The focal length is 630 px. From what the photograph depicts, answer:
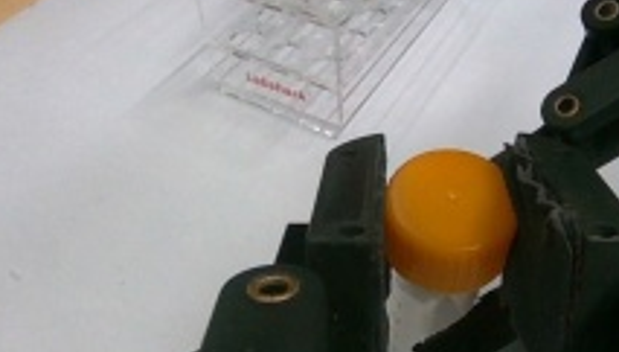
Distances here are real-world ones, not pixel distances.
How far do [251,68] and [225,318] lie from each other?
28.3 cm

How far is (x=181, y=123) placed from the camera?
344 millimetres

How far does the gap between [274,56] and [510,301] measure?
25.9 cm

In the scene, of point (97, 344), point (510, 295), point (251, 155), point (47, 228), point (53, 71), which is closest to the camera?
point (510, 295)

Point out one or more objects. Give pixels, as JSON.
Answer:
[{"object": "clear rack", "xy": [335, 18]}]

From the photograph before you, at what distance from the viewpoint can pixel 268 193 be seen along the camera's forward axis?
1.016ft

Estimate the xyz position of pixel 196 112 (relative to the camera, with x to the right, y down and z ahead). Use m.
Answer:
(-0.060, -0.035, 0.350)

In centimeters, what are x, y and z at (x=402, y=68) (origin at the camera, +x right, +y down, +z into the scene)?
(5.5, -6.3, 36.5)

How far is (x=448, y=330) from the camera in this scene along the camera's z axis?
11.3 cm

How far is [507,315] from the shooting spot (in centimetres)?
10.3

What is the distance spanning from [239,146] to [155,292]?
8.8cm

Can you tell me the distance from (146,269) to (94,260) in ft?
0.080

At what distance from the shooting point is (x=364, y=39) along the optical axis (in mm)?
355

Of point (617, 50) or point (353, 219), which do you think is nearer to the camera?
point (353, 219)

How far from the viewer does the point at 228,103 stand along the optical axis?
354 millimetres

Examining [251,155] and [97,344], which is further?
[251,155]

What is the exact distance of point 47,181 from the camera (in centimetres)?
32.3

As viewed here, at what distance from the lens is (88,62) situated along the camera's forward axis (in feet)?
1.254
